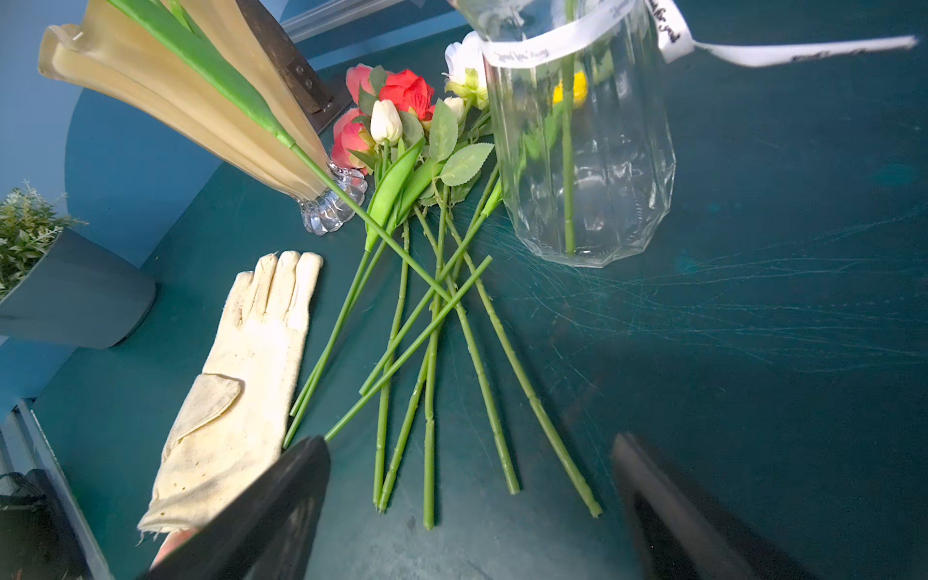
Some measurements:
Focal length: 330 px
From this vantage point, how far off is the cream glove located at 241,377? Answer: 32.2 centimeters
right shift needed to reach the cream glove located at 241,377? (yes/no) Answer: no
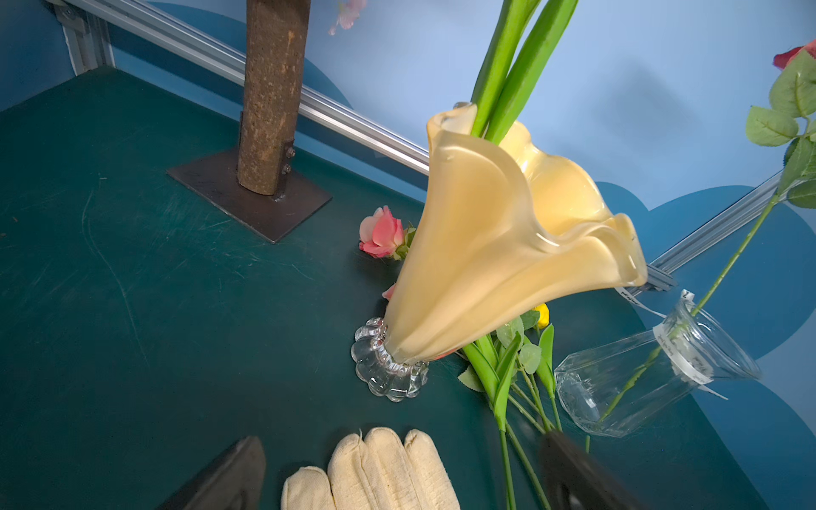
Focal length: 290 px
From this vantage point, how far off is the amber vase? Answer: 14.9 centimeters
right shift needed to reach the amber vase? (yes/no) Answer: yes
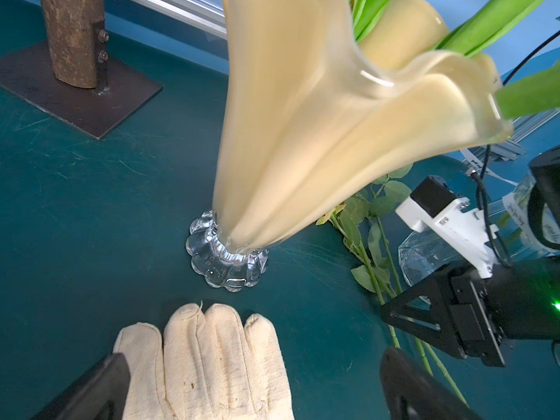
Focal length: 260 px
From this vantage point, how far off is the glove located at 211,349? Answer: 20.6 centimeters
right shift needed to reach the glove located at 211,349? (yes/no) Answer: no
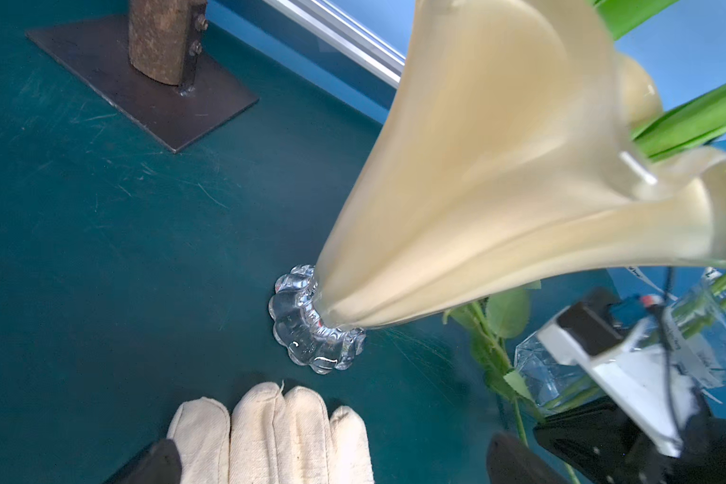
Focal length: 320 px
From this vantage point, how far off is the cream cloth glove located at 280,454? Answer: 19.4 centimeters
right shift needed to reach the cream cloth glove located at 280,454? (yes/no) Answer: no
